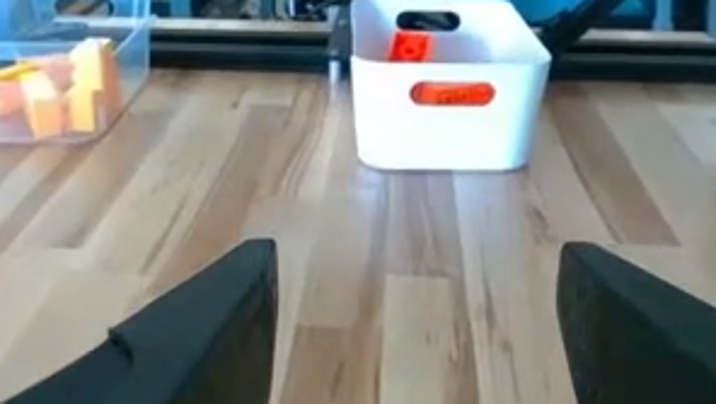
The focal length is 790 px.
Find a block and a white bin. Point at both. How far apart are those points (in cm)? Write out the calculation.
Block: pixel (42, 97), depth ≈ 58.8 cm
White bin: pixel (470, 136), depth ≈ 55.1 cm
Offset across the image ≈ 31.8 cm
Depth offset = 58.8 − 55.1 = 3.7 cm
Total distance = √(offset across the image² + depth offset²) = √(31.8² + 3.7²) = 32.0 cm
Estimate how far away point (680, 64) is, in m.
0.75
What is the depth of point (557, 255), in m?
0.46
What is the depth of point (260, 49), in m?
0.78
